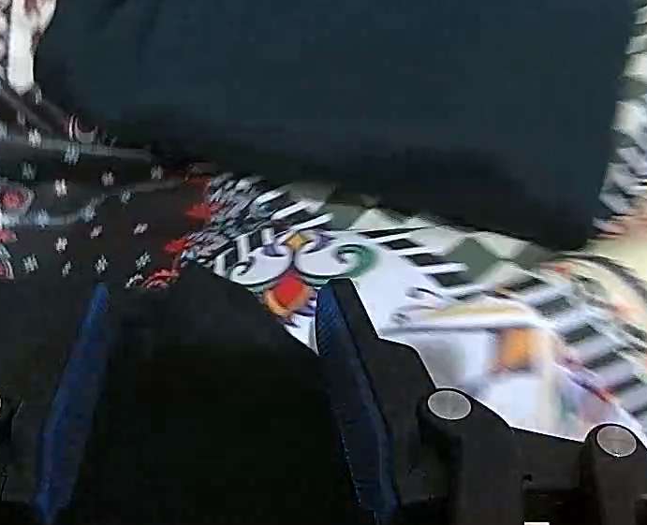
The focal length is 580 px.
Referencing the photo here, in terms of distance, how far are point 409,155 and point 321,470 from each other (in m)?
0.10

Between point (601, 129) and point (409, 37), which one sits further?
point (409, 37)

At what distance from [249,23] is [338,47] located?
42mm

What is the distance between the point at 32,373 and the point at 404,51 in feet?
0.55

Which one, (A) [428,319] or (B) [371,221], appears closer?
(A) [428,319]

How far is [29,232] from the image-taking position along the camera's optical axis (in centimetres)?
23.2

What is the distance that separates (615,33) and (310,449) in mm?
179

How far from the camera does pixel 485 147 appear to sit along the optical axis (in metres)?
0.17

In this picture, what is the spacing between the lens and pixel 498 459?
0.07 metres

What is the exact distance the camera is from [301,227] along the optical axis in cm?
19.2

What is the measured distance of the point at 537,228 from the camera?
157 mm

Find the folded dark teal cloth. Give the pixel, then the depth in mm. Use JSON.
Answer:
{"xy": [346, 12], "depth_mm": 216}

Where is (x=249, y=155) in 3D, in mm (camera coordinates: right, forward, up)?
(-27, 207, 39)

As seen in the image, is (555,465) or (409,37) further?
(409,37)

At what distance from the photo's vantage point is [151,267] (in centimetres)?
19.7

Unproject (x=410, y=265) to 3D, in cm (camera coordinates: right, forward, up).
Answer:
(2.5, 16.5, -0.1)

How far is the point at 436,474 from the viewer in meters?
0.08

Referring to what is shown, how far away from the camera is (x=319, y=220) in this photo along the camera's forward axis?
0.19 metres
